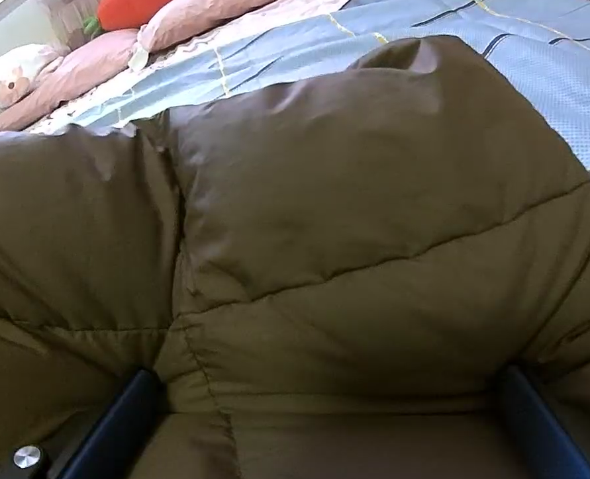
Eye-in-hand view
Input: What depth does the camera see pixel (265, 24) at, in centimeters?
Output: 63.6 cm
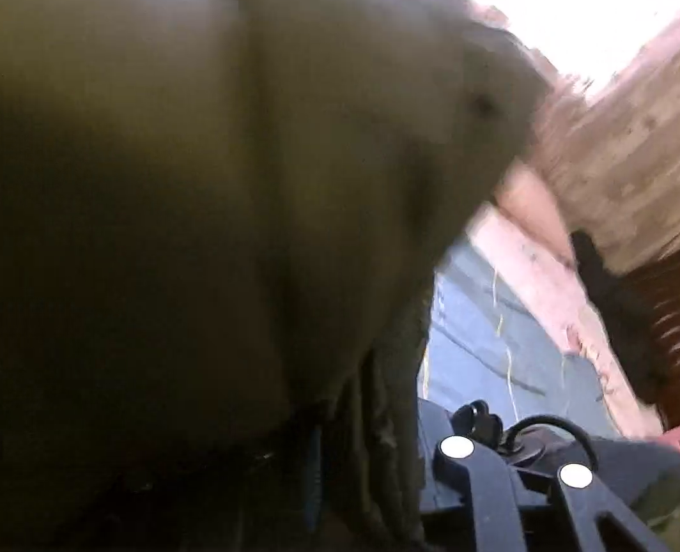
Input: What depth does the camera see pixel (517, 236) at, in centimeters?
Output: 89.4 cm
